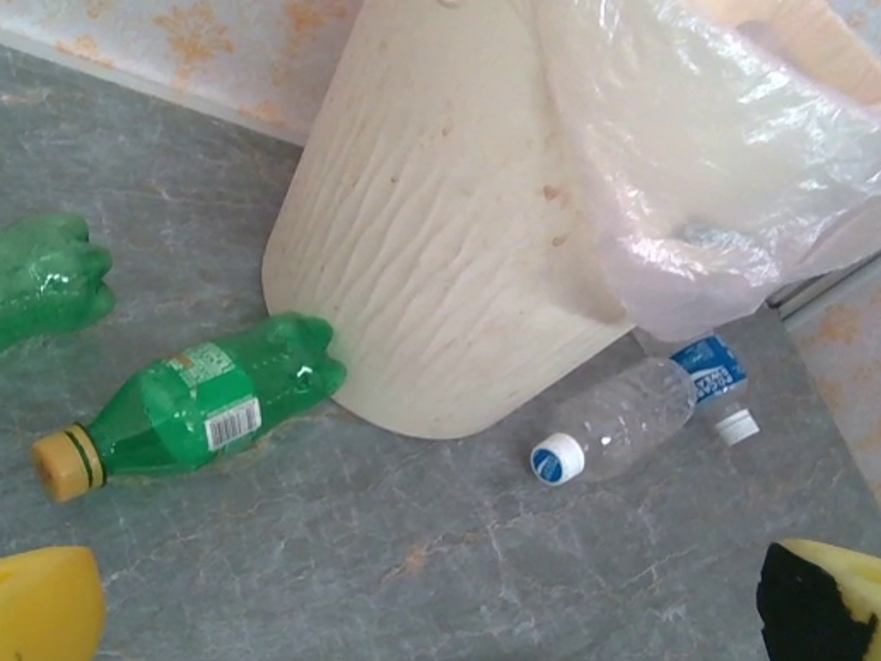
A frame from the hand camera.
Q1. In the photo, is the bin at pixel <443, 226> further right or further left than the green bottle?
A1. Right

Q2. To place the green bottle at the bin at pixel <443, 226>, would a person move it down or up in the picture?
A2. Up

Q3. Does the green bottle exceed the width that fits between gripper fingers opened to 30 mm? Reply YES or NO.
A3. YES

